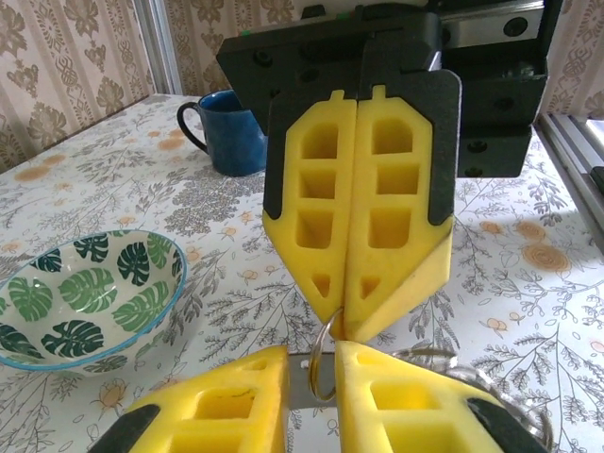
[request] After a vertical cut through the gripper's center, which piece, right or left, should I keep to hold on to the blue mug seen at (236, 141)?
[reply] left
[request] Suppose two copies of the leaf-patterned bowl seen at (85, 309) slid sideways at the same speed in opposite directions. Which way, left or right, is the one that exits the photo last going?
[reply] right
